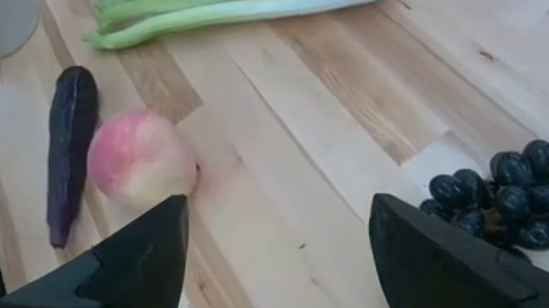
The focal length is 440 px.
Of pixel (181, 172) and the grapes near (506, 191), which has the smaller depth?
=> The grapes near (506, 191)
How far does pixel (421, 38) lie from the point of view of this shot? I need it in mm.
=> 346 mm
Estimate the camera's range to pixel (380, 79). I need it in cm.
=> 34.3 cm
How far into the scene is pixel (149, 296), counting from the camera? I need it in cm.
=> 7.7 cm
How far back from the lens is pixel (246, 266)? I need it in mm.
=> 316 mm
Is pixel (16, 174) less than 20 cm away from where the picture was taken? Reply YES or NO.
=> NO
